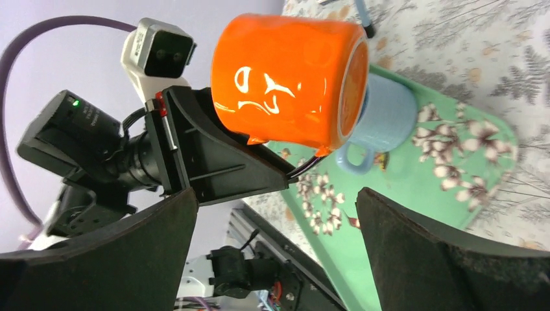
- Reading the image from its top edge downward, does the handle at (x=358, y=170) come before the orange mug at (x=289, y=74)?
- no
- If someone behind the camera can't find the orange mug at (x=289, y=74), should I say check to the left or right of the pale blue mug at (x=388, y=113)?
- left
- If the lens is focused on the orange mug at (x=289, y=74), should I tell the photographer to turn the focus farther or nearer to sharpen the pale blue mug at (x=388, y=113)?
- farther
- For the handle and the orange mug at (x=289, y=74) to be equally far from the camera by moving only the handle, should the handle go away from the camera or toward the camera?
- toward the camera
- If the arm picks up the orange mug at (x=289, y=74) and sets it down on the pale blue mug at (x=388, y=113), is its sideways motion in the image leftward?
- no
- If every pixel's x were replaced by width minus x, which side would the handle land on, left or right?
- left
